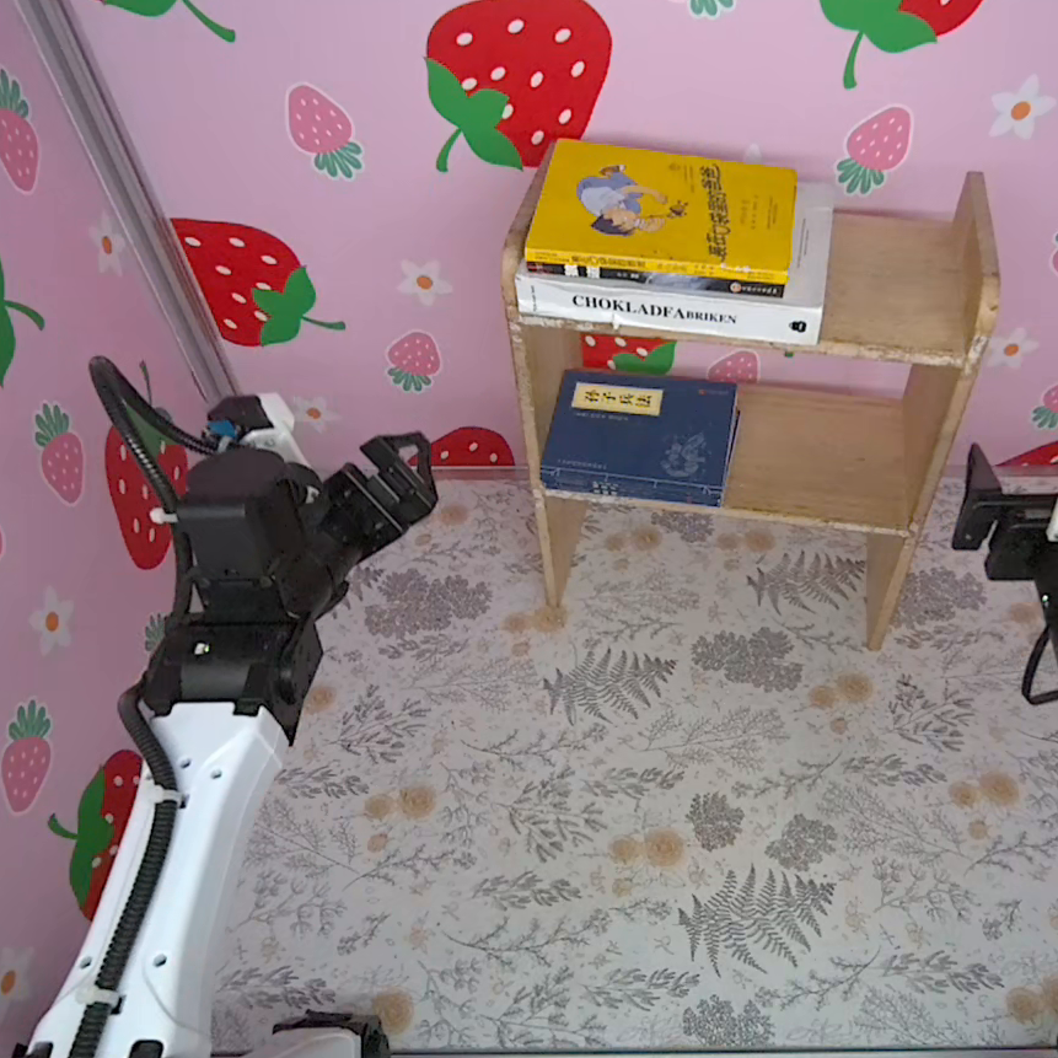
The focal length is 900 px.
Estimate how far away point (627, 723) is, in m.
1.00
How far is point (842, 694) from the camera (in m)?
1.02
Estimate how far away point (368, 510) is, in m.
0.65
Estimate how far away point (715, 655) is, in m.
1.06
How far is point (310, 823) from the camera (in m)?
0.93
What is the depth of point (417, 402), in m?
1.19
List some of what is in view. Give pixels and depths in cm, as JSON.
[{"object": "blue book", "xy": [659, 439], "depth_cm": 91.3}]
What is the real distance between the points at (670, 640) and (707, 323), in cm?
44.5
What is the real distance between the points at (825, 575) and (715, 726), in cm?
26.6
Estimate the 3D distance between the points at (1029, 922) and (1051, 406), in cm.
67.6
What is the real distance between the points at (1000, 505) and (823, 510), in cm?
31.3
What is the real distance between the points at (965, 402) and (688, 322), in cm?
24.9
